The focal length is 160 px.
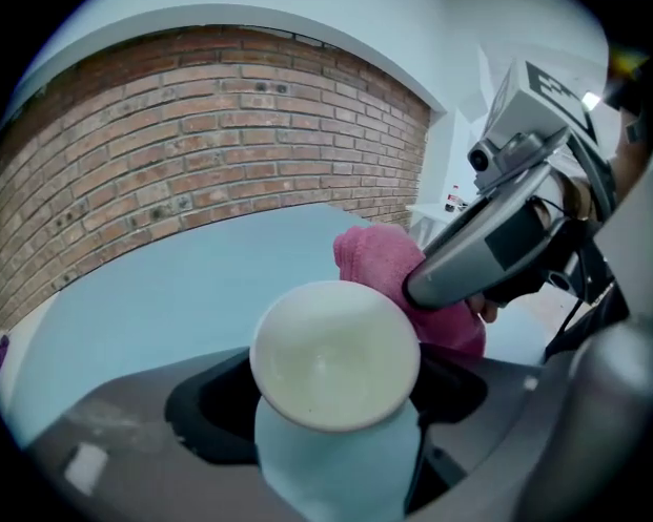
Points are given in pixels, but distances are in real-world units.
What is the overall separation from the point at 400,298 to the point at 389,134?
91.2cm

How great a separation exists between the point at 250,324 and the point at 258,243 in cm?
21.7

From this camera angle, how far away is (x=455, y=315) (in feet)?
0.238

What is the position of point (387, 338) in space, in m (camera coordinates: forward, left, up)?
(0.083, -0.036, -0.045)

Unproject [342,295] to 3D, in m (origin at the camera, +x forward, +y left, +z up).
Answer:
(0.098, -0.010, -0.022)

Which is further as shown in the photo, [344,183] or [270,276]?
[344,183]

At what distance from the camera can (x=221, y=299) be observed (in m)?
0.202

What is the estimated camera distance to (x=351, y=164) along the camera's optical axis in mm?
634

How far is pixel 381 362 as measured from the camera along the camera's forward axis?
77mm

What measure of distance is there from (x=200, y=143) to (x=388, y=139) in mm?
801

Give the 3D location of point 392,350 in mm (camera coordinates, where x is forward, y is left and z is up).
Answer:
(79, -38, -51)

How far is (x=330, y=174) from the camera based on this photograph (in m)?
0.609

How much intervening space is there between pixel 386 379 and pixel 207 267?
1.078 ft

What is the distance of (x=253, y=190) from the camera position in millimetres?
482

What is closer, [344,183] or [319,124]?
[319,124]

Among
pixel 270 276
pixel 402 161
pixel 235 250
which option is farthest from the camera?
pixel 402 161

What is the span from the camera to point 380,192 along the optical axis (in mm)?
815

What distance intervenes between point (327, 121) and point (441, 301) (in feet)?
2.242

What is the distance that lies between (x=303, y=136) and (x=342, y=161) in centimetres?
19.7

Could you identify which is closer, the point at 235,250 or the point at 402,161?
the point at 235,250

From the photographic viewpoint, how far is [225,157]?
0.382m

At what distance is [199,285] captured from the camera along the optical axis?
0.222m

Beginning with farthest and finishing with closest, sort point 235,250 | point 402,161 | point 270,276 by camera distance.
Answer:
point 402,161 > point 235,250 > point 270,276
